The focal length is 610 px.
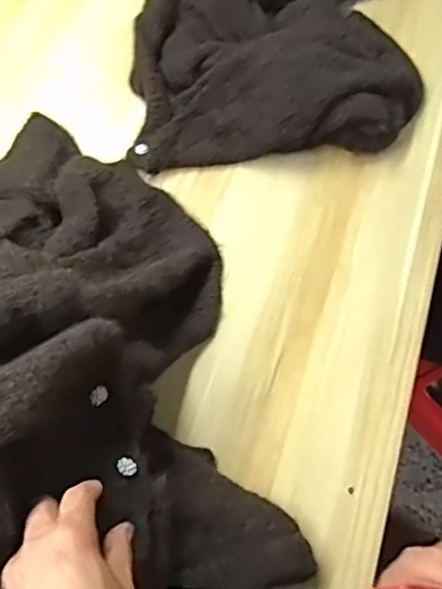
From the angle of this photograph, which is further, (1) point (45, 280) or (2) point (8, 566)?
(1) point (45, 280)

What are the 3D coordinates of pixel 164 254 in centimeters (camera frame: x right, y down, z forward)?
(-6.2, -4.4, 66.0)

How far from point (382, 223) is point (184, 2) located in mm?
374

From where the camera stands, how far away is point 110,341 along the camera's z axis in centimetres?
45.8

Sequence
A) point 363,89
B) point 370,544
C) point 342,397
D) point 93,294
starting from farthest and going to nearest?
point 363,89 → point 342,397 → point 370,544 → point 93,294

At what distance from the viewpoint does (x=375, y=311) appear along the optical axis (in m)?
0.661

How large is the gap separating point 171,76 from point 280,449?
1.511 ft

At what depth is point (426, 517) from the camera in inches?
49.52

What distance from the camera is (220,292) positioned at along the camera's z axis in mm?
670

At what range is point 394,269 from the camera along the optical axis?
2.228 feet

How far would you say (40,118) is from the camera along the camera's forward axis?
0.730m

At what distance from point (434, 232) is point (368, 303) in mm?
128

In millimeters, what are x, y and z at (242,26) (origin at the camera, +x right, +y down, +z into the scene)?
(27, -337, 746)

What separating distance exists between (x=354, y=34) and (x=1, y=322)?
55.6cm

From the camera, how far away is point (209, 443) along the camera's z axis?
2.002 feet

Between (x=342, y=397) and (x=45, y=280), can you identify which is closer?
(x=45, y=280)

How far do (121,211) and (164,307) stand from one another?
0.451 ft

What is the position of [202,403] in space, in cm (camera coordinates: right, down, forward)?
(-1.9, 11.0, 62.4)

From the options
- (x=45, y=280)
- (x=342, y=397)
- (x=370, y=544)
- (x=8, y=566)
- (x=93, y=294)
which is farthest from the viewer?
(x=342, y=397)

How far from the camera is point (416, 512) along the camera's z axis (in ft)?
4.149

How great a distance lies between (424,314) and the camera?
0.676 meters

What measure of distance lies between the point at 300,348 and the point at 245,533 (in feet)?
0.668

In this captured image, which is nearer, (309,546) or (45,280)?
(45,280)
